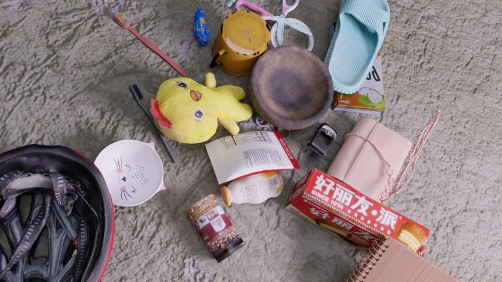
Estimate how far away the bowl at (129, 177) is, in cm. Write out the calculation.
Opposite edges: (118, 140), (146, 201)
True span ~ 11.5 cm
Apparent span = sqrt((146 - 118)**2 + (201 - 140)**2) = 67 px
Focal length ~ 550 px
Distance = focal length * true span / apparent span = 550 * 11.5 / 67 = 94.4 cm
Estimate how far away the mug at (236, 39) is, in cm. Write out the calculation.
Opposite edges: (254, 12), (228, 74)
True span ~ 12.9 cm
Apparent span = sqrt((254 - 228)**2 + (74 - 12)**2) = 67 px
Distance = focal length * true span / apparent span = 550 * 12.9 / 67 = 105.9 cm
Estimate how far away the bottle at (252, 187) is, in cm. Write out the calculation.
Opposite edges: (222, 198), (283, 182)
True span ~ 11.4 cm
Apparent span = sqrt((283 - 222)**2 + (198 - 182)**2) = 63 px
Distance = focal length * true span / apparent span = 550 * 11.4 / 63 = 99.5 cm
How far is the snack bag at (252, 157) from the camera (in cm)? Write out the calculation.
Opposite edges: (210, 163), (288, 147)
True span ~ 14.2 cm
Apparent span = sqrt((288 - 210)**2 + (163 - 147)**2) = 80 px
Distance = focal length * true span / apparent span = 550 * 14.2 / 80 = 97.6 cm
